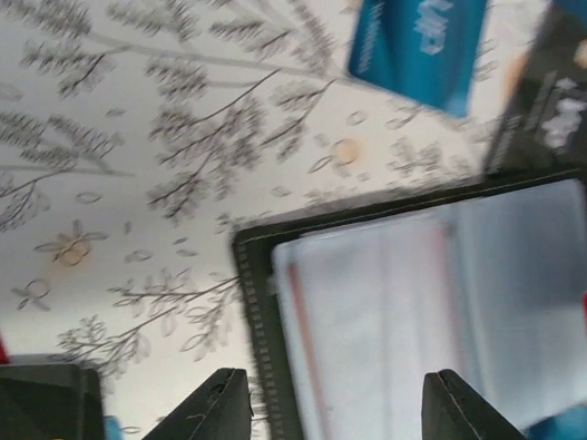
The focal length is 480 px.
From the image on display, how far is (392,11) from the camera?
0.180 m

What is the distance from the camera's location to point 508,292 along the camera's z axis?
185 millimetres

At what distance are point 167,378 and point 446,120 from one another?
0.138m

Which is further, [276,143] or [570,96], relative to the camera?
[570,96]

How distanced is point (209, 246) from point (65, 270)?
0.044 metres

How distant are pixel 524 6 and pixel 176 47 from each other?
144mm

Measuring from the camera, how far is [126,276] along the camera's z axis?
0.511 ft

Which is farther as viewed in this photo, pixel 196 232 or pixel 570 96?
pixel 570 96

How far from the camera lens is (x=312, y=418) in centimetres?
16.3

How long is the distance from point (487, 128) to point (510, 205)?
3.3 centimetres

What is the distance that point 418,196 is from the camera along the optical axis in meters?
0.182

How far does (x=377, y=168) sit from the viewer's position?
0.587 ft

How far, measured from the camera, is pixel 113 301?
0.508ft

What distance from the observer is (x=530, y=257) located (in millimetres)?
188

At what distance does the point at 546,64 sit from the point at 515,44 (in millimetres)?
17

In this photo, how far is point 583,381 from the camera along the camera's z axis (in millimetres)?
198

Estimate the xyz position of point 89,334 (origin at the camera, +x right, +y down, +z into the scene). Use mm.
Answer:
(-63, 35, 153)

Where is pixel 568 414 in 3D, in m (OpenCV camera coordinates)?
(0.122, 0.086, 0.203)

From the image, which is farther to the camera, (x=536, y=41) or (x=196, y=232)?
(x=536, y=41)

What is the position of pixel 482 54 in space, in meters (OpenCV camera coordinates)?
(0.077, -0.068, 0.191)

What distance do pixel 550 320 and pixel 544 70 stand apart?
0.106 meters
